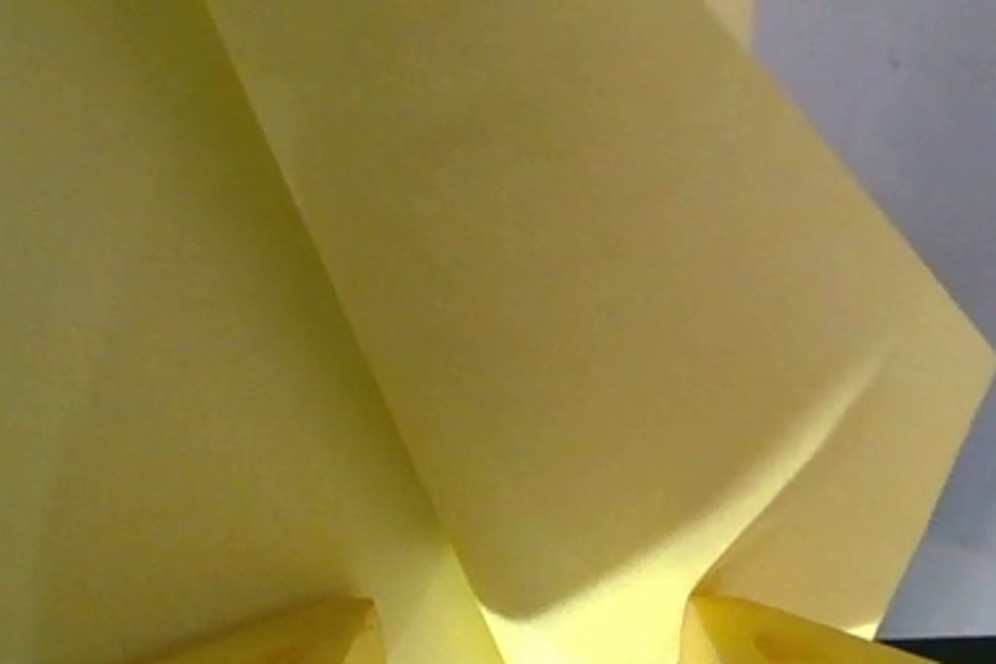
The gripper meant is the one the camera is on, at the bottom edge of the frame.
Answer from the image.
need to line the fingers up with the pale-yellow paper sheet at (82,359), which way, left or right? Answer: left
